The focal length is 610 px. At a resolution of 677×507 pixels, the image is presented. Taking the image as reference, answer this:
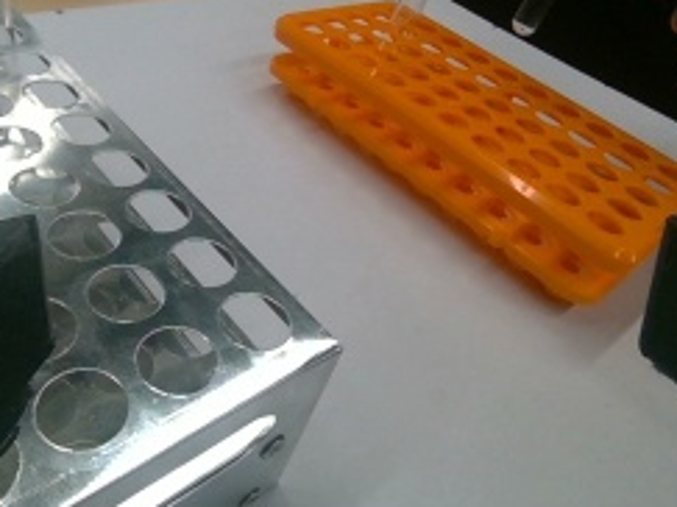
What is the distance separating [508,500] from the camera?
0.226 m

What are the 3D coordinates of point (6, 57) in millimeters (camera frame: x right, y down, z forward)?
(-122, -72, 208)

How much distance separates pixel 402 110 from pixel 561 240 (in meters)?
0.104

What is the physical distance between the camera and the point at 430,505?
0.215m

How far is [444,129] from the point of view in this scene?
1.024 ft

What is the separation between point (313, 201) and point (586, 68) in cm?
101.1

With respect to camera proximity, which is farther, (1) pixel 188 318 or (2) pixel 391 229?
(2) pixel 391 229

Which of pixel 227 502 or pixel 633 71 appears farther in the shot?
pixel 633 71

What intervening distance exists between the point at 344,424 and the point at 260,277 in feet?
0.283

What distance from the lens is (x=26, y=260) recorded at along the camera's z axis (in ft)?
0.252

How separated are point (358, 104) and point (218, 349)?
25.0cm

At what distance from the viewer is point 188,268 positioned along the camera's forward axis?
161mm

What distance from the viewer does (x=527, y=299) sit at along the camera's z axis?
0.312 m

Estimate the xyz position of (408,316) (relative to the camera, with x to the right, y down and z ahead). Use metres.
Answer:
(0.031, 0.028, 0.280)

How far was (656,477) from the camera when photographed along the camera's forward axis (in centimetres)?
25.3

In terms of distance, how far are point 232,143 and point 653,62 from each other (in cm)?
97.2

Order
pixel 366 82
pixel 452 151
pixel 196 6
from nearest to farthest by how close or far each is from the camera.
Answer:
pixel 452 151 < pixel 366 82 < pixel 196 6

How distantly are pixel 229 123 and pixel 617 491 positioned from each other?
0.859ft

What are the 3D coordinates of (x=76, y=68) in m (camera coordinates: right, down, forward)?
(-0.160, -0.113, 0.352)

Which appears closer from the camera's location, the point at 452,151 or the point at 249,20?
the point at 452,151

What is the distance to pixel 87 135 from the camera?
190mm

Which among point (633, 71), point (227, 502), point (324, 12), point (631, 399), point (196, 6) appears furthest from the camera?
point (633, 71)

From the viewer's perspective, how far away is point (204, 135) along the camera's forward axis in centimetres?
33.8
